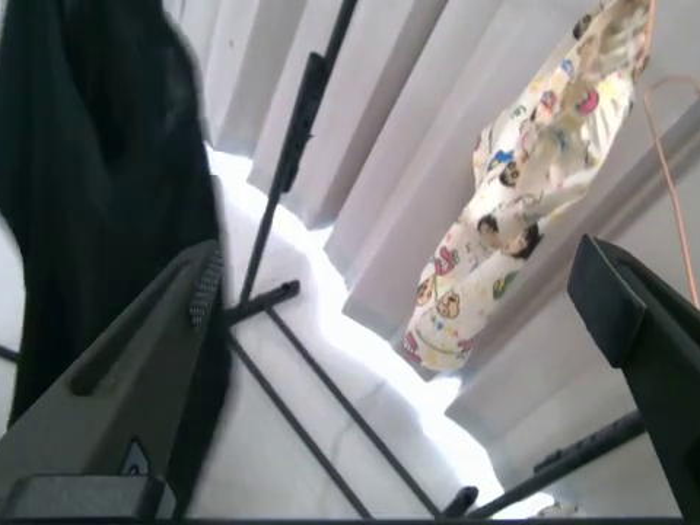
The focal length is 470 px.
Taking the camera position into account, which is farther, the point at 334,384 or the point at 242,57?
the point at 242,57

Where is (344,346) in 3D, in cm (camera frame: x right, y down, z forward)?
(-1.3, 22.9, 129.3)

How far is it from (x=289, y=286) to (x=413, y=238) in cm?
37.1

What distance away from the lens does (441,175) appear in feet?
3.793

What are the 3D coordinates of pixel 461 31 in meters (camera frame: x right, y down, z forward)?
(0.244, -0.504, 1.012)

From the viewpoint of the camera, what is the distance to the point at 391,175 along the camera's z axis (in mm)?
1270

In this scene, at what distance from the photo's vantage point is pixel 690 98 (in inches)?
29.78

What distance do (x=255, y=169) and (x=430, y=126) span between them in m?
0.689

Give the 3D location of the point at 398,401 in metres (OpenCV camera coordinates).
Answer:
(0.130, 0.367, 1.237)

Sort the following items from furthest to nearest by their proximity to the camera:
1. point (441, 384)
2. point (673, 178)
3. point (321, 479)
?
point (441, 384) > point (321, 479) > point (673, 178)

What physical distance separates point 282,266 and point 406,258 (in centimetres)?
36.8

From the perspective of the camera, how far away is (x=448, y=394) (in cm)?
129.0

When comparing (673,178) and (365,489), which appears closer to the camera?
(673,178)

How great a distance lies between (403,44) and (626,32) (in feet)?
2.386

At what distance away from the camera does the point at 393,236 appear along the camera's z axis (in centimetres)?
130.4

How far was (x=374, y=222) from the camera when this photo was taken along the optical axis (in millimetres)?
1354

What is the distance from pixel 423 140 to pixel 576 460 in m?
0.790

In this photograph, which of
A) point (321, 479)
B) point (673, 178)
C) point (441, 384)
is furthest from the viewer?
point (441, 384)

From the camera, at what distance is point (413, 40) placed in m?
1.098

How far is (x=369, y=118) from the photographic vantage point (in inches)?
49.53

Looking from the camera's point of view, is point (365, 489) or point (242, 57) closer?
point (365, 489)

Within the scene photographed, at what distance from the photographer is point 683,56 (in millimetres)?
748

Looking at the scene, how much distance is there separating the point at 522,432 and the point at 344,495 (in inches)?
18.45
